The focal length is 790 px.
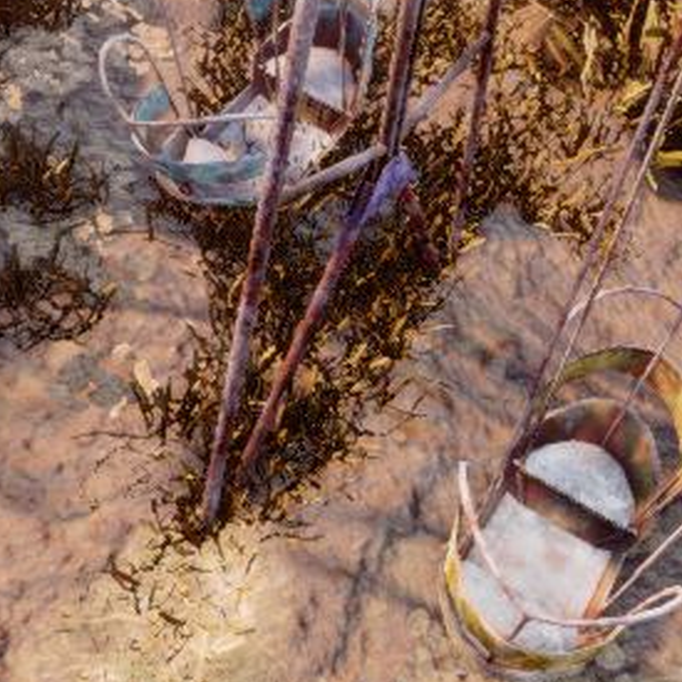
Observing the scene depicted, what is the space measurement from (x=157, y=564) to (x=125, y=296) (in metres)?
2.36

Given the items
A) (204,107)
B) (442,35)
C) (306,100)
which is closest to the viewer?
(306,100)

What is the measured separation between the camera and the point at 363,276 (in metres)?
6.29

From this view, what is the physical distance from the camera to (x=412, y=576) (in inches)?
184

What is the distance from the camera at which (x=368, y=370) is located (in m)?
5.29

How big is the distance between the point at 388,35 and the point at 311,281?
429 cm

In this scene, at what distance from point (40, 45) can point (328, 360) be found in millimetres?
4469

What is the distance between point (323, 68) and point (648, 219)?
3.17 meters

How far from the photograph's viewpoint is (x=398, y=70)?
151 inches

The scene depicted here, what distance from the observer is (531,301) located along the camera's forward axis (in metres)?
6.47

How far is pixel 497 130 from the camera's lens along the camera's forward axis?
7.97m

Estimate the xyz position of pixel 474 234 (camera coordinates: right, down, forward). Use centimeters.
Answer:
(116, -87, 675)

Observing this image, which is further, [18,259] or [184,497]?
[18,259]

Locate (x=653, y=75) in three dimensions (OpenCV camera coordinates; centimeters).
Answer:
(307, -254, 774)

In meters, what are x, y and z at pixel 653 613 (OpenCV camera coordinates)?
(1.30, 1.13, 3.04)

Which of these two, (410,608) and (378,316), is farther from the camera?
(378,316)

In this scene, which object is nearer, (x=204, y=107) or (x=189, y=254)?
(x=189, y=254)

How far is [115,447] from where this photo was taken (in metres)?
5.14

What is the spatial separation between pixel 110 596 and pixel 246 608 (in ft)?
2.43

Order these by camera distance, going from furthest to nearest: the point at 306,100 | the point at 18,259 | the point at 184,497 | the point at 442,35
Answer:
1. the point at 442,35
2. the point at 306,100
3. the point at 18,259
4. the point at 184,497

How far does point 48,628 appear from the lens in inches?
167

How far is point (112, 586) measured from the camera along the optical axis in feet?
14.6

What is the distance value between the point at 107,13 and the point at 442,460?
5.82 m
